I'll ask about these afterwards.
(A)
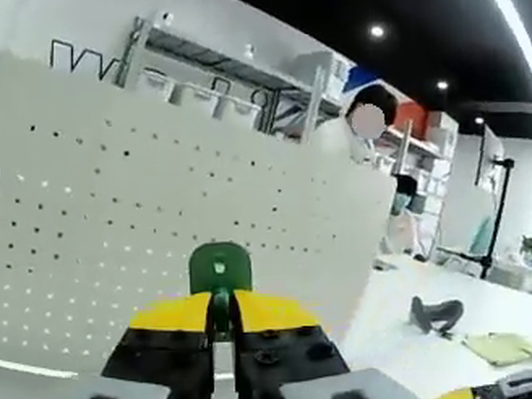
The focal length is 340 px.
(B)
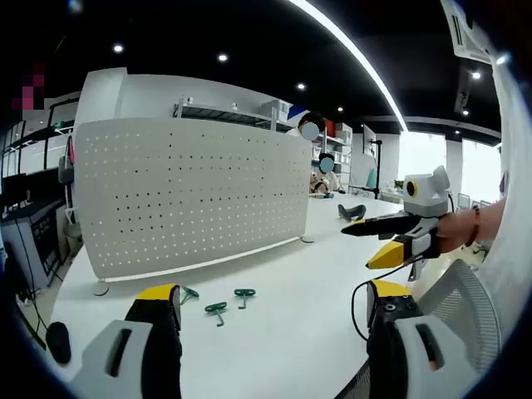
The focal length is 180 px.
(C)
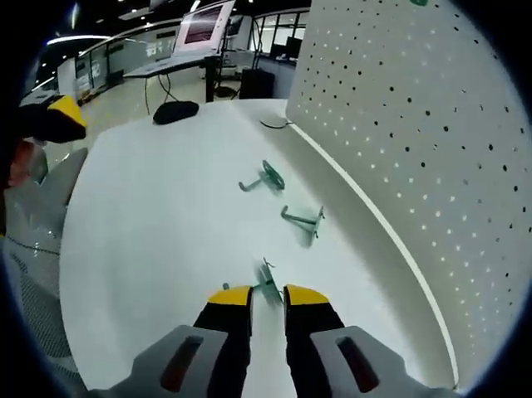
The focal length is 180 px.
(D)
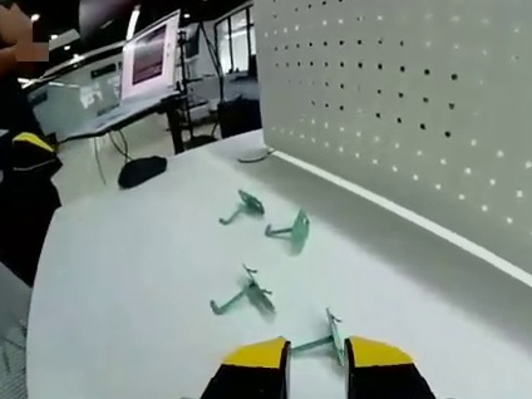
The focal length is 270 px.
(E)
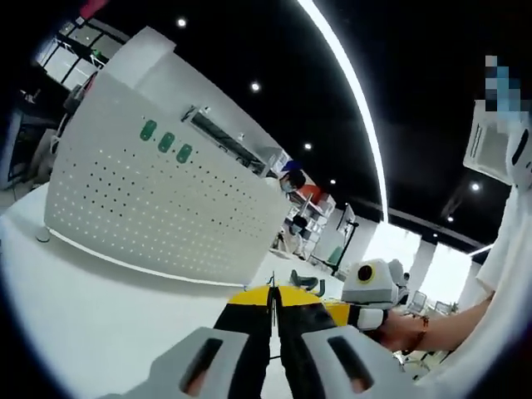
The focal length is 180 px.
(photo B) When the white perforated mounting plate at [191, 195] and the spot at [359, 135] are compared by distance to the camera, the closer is the white perforated mounting plate at [191, 195].
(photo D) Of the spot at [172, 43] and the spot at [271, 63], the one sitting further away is the spot at [172, 43].
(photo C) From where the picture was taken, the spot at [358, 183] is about 0.2 metres away.
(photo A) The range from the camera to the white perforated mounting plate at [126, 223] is 0.4 metres.
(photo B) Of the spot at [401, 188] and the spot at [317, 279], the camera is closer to the spot at [317, 279].
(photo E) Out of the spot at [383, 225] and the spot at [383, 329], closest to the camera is the spot at [383, 329].
